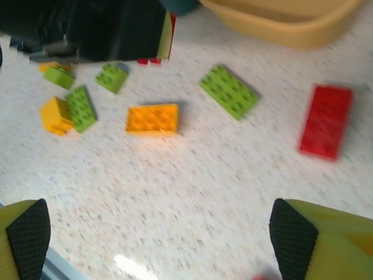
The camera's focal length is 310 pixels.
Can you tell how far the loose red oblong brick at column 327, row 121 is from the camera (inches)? The z-distance from the camera to the loose red oblong brick at column 327, row 121 is 10.3in.
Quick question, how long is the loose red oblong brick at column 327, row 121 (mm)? At full length, the loose red oblong brick at column 327, row 121 measures close to 65mm.
